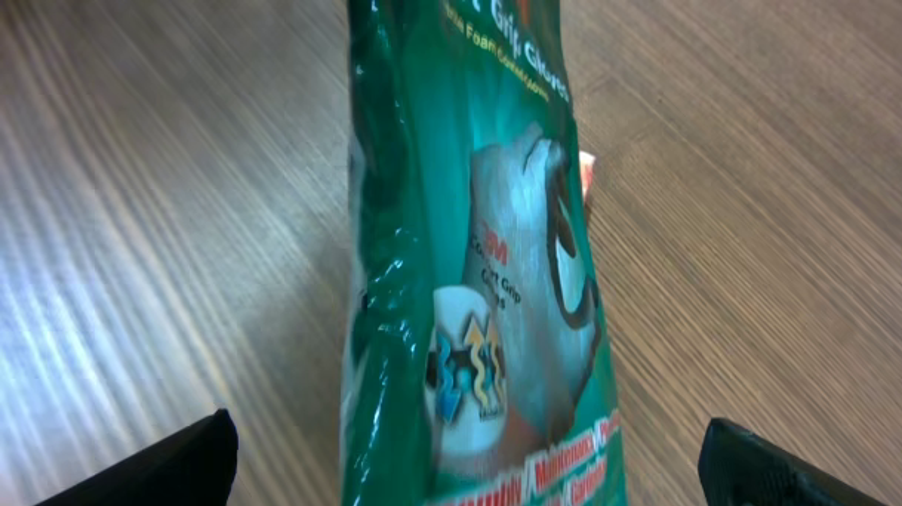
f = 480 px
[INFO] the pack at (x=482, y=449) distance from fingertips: 0.005 m
